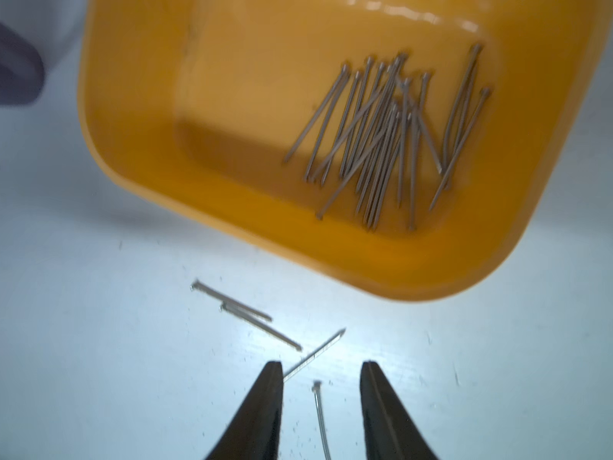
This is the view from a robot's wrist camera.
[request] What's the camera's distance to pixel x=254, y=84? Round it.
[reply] That's 0.19 meters.
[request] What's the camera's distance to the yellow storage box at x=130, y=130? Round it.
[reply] That's 0.18 meters.
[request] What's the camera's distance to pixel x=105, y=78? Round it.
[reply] That's 0.16 meters.
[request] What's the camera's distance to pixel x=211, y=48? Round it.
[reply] That's 0.20 meters.
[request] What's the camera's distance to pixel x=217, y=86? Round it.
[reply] That's 0.20 meters.
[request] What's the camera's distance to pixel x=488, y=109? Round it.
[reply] That's 0.15 meters.
